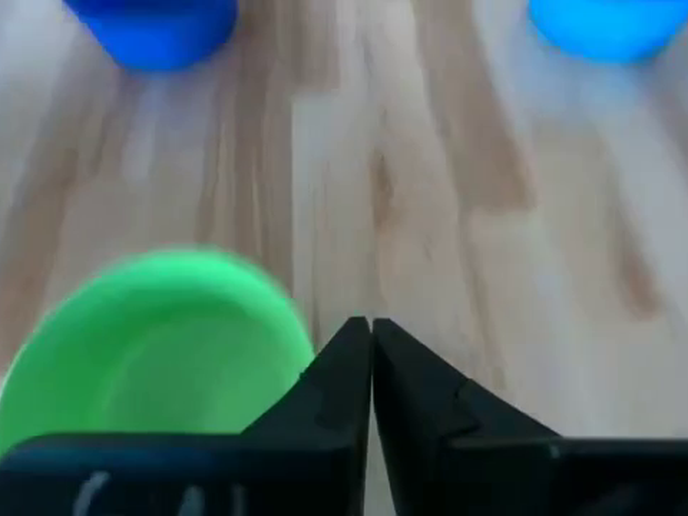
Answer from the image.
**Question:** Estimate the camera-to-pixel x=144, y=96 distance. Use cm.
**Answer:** 30.2 cm

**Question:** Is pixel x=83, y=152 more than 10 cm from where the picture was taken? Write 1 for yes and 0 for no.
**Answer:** 1

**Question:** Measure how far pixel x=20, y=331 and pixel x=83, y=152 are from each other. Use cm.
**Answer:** 11.6 cm

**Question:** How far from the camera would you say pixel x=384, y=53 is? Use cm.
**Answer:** 31.0 cm

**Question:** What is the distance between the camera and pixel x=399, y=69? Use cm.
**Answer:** 30.2 cm

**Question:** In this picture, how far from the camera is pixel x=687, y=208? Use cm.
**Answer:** 23.9 cm

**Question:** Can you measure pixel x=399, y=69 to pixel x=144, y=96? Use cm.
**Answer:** 16.8 cm

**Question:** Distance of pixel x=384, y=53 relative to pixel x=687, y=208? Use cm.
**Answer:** 19.8 cm

